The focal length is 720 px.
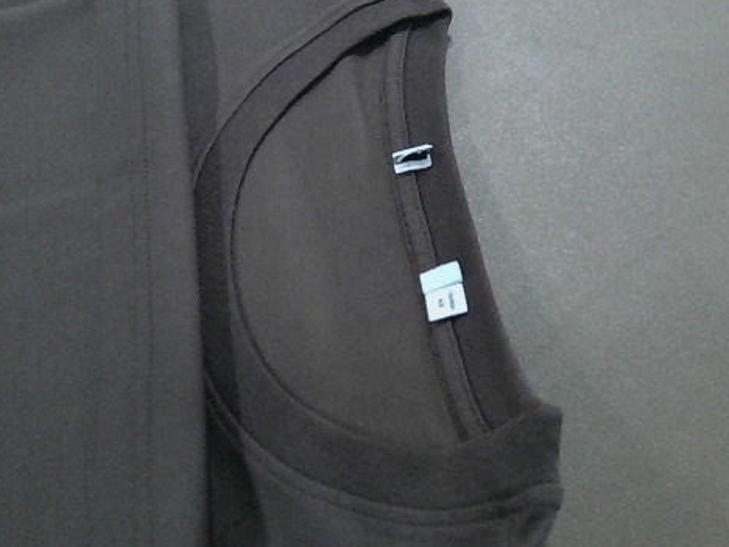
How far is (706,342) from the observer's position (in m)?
0.21

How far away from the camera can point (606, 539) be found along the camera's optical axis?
0.19 m

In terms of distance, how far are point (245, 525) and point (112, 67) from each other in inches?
7.45

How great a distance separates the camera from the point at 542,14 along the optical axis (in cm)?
27.0

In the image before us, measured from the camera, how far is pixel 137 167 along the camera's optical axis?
26.8 cm

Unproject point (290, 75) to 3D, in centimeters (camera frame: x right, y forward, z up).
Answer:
(-2.8, 27.6, 7.5)

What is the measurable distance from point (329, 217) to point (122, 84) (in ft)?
0.35

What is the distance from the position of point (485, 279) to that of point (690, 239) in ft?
0.21

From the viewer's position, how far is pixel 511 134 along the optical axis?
0.25 metres

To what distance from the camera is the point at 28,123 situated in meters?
0.29

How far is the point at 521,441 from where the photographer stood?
7.67 inches

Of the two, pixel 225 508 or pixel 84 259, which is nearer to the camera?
pixel 225 508

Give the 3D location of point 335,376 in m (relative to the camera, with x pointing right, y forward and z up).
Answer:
(-0.009, 0.222, -0.032)

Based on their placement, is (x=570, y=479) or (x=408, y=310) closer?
(x=570, y=479)

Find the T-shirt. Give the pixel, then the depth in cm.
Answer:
(38, 307), 24.9 cm

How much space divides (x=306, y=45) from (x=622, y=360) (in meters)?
0.17

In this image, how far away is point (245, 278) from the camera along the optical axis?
0.797 feet

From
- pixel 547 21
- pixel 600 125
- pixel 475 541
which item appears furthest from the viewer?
pixel 547 21
